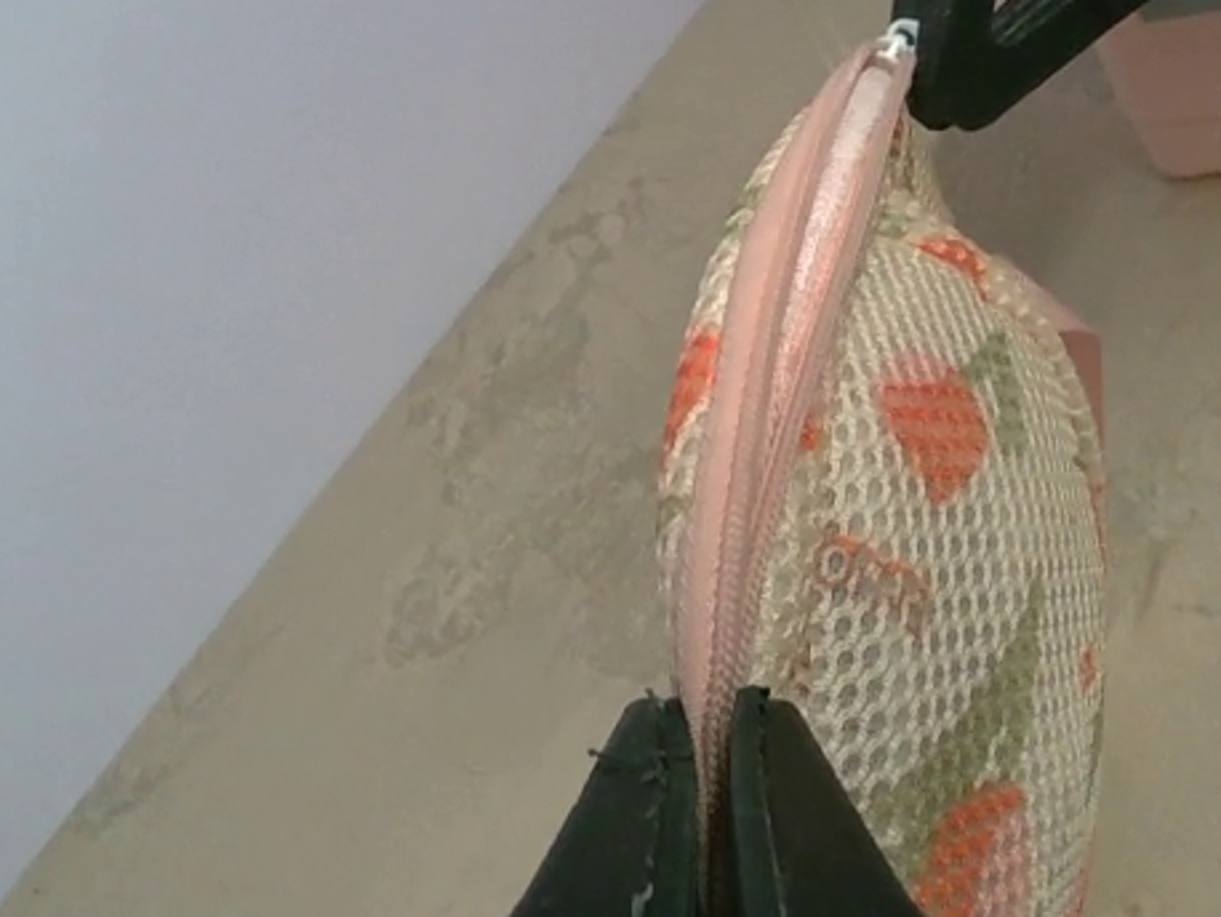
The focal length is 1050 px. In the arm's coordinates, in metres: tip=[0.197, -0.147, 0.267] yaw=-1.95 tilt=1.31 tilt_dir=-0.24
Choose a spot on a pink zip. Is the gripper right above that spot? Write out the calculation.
Pink zip: pixel (798, 254)
Spot straight below the gripper: below the picture
Gap right in the picture ~ 0.020 m
Gap up in the picture ~ 0.047 m
Picture right, in the arm's axes = (cos(yaw), sin(yaw)) = (cos(-1.95), sin(-1.95)) = (-0.370, -0.929)
Picture up, in the arm's axes = (-sin(yaw), cos(yaw)) = (0.929, -0.370)
Move = gap right * picture right + gap up * picture up = 0.020 * (-0.370, -0.929) + 0.047 * (0.929, -0.370) = (0.036, -0.036) m
Target = tip + move = (0.197, -0.147) + (0.036, -0.036) = (0.233, -0.183) m
Length of the move = sqrt(0.036**2 + (-0.036)**2) = 0.051 m
Lined up (within 0.02 m)? 0.051 >= 0.02, so no
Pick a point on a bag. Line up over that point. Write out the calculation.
Bag: pixel (883, 486)
Spot straight below the gripper: below the picture
Gap right in the picture ~ 0.019 m
Gap up in the picture ~ 0.028 m
Picture right, in the arm's axes = (cos(yaw), sin(yaw)) = (cos(-1.95), sin(-1.95)) = (-0.370, -0.929)
Picture up, in the arm's axes = (-sin(yaw), cos(yaw)) = (0.929, -0.370)
Move = gap right * picture right + gap up * picture up = 0.019 * (-0.370, -0.929) + 0.028 * (0.929, -0.370) = (0.019, -0.028) m
Target = tip + move = (0.197, -0.147) + (0.019, -0.028) = (0.216, -0.175) m
Length of the move = sqrt(0.019**2 + (-0.028)**2) = 0.034 m
Lined up already (within 0.02 m)? 0.034 >= 0.02, so no
